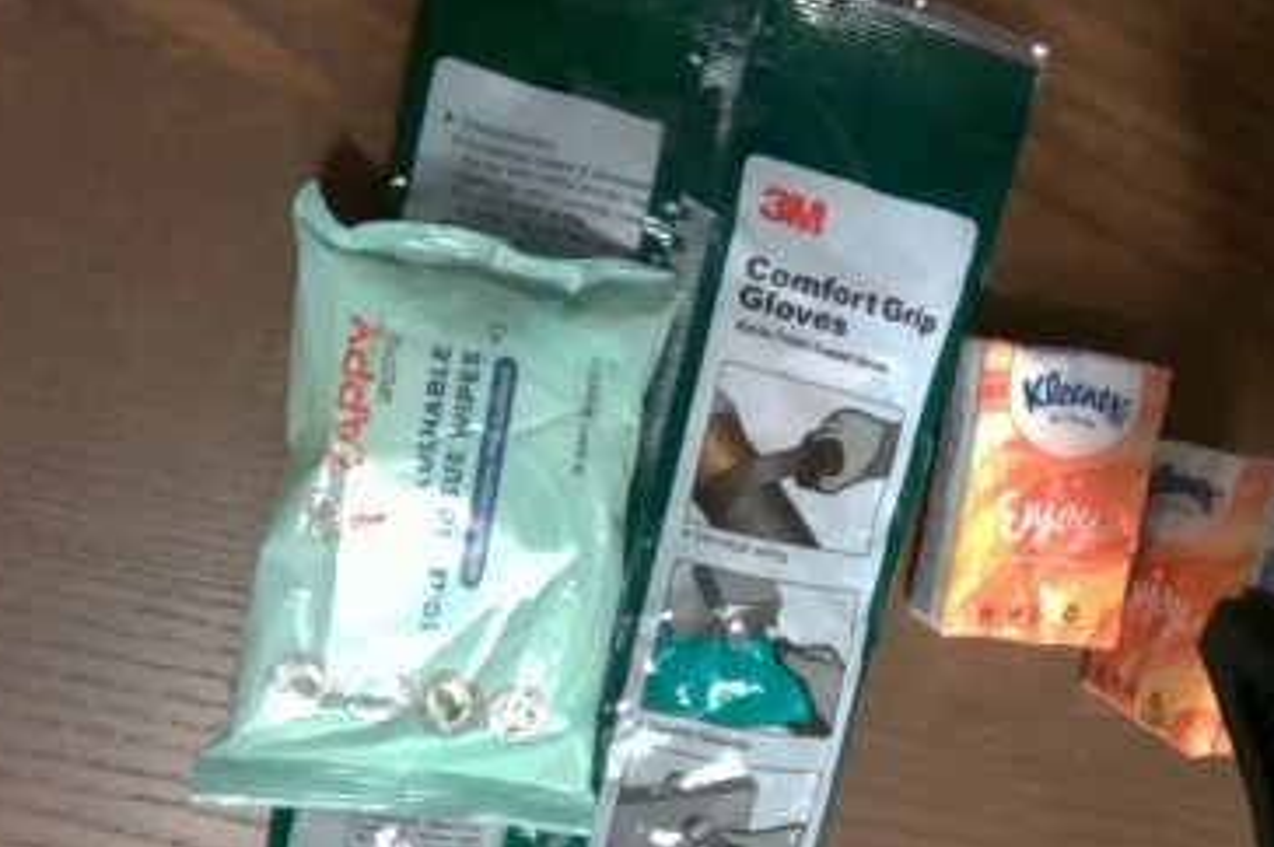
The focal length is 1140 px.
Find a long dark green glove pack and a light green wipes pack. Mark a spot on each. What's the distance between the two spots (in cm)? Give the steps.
Long dark green glove pack: pixel (712, 113), depth ≈ 25.1 cm
Light green wipes pack: pixel (474, 351), depth ≈ 22.6 cm
Gap across the image ≈ 7.3 cm
Depth gap = 25.1 − 22.6 = 2.5 cm
Total distance = √(gap across the image² + depth gap²) = √(7.3² + 2.5²) = 7.7 cm
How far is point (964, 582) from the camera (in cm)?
27.5
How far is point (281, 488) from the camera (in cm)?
22.9
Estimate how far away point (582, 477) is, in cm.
23.9
